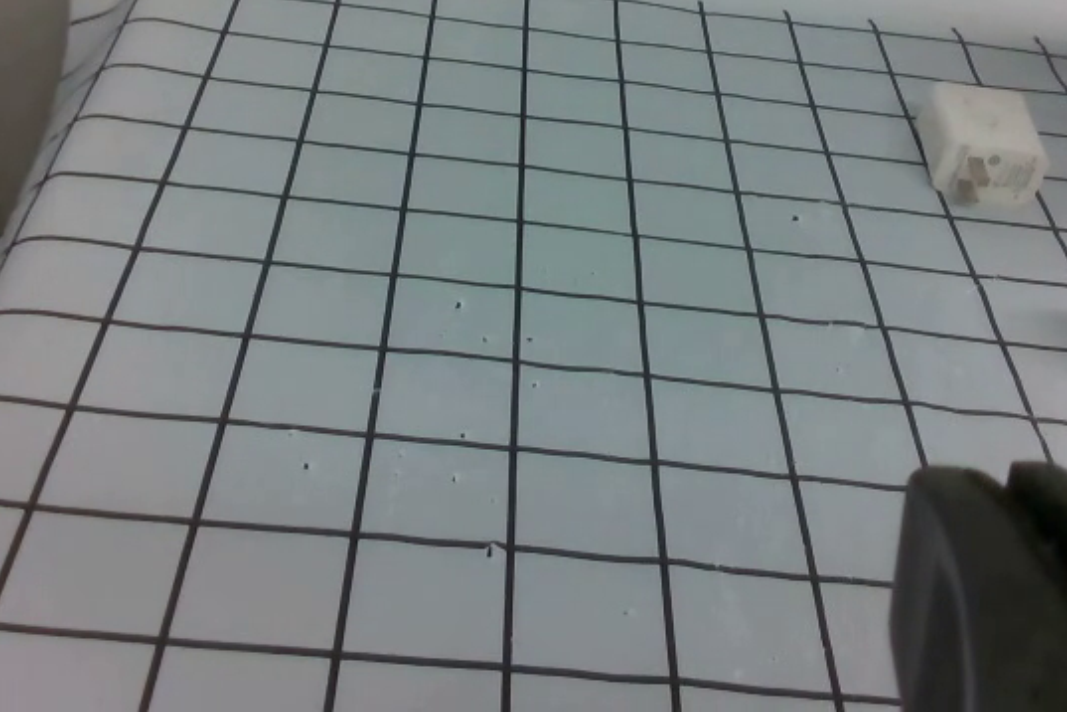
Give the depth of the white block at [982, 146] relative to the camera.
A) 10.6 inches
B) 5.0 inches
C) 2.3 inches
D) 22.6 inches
D) 22.6 inches
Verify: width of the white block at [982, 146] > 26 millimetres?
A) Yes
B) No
A) Yes
